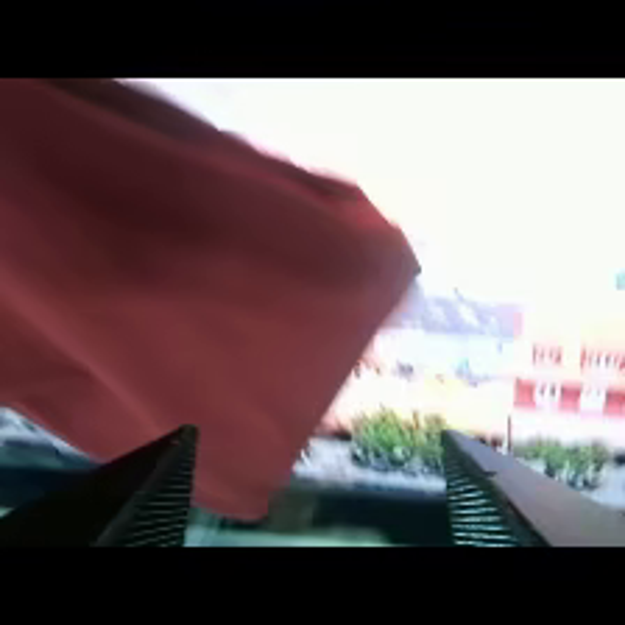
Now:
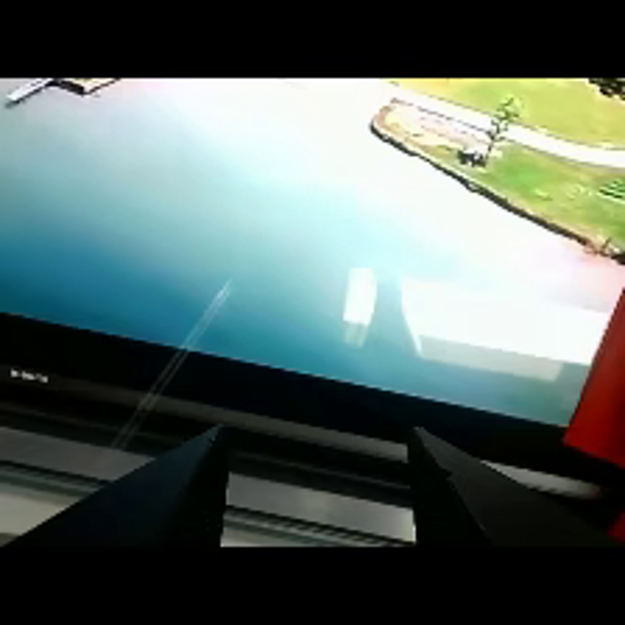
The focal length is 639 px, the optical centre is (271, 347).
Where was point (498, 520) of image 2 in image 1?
on the gripper
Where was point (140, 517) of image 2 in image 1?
on the gripper
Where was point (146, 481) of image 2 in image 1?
on the gripper
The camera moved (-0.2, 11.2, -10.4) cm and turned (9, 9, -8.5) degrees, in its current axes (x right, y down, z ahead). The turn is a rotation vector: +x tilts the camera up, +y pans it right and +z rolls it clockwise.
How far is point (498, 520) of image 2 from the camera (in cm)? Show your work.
In image 1: it moves with the camera, so can't triangulate
Estimated depth ≈ 11.1 cm
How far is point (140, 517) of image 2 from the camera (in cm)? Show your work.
In image 1: it moves with the camera, so can't triangulate
Estimated depth ≈ 11.0 cm
